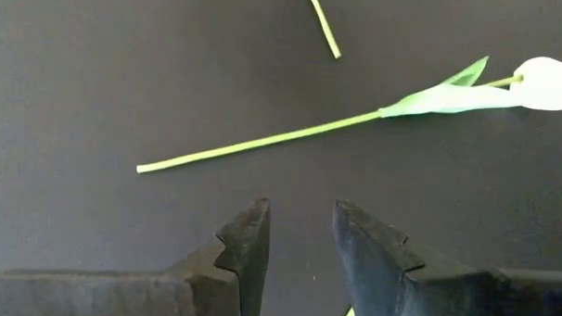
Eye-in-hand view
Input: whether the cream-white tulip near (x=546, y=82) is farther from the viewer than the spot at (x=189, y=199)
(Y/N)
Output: Y
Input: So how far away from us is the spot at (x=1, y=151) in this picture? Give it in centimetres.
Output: 18.3
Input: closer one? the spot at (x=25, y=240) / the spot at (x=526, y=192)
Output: spot at (x=25, y=240)
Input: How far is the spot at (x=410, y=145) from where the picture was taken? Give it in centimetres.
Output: 22.1
